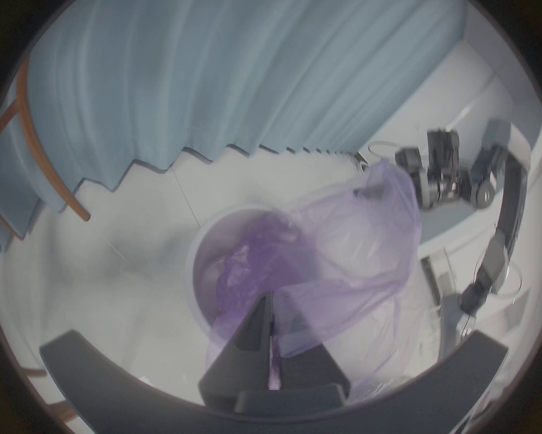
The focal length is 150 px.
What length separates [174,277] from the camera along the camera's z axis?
1.033 ft

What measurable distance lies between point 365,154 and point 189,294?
7.658 feet

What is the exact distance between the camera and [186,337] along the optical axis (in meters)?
0.257

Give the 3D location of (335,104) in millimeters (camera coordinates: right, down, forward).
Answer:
(355, -619, 636)

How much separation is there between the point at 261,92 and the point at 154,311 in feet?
2.436

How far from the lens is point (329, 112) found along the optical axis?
66.8cm

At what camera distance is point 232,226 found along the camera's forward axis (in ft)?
0.799

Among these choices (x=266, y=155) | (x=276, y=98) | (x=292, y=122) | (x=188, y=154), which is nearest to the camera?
(x=276, y=98)

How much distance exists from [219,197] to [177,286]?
0.312 meters

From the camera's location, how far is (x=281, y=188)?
680 mm

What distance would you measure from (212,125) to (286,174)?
45.2 cm

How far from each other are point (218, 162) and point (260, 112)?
26.2 centimetres

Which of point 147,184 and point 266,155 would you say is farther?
point 266,155

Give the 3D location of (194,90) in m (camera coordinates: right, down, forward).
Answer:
(-0.219, -0.365, 0.308)

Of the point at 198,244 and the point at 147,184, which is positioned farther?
the point at 147,184

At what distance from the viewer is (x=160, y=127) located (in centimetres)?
28.0

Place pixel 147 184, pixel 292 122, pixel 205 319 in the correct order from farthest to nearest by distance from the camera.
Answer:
1. pixel 292 122
2. pixel 147 184
3. pixel 205 319

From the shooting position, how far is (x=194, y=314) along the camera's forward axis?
129mm

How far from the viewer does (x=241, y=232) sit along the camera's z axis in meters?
0.269

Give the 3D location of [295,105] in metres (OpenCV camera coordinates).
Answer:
(0.115, -0.505, 0.559)

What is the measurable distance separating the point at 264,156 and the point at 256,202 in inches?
12.80

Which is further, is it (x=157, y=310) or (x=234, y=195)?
(x=234, y=195)

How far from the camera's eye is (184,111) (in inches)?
13.25
